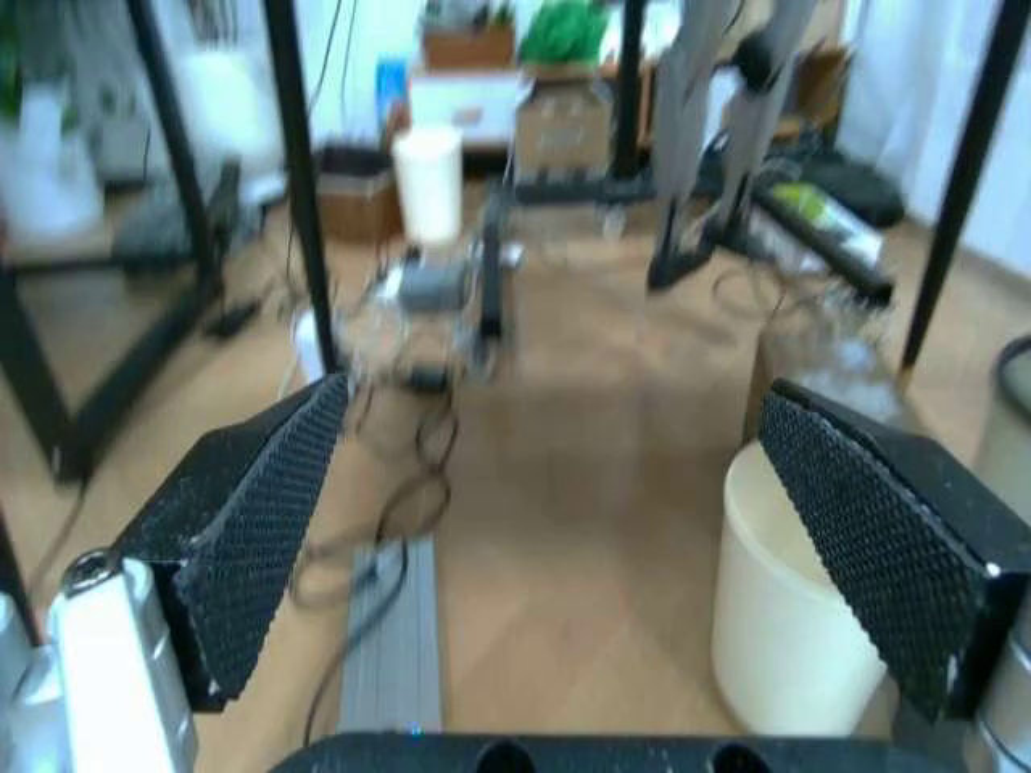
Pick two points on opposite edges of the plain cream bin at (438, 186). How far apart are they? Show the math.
True size ≈ 20.9 cm
Edges: (398, 186), (461, 186)
Size in pixels = 461 − 398 = 63 px
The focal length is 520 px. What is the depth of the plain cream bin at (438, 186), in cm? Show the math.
Depth = focal length × true size ÷ size in pixels = 520 × 20.9 ÷ 63 = 172.5 cm
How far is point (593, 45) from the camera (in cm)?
201.5
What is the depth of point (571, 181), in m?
1.838
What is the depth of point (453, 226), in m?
1.799
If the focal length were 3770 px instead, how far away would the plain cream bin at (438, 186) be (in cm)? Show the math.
Depth = focal length × true size ÷ size in pixels = 3770 × 20.9 ÷ 63 = 1250.7 cm
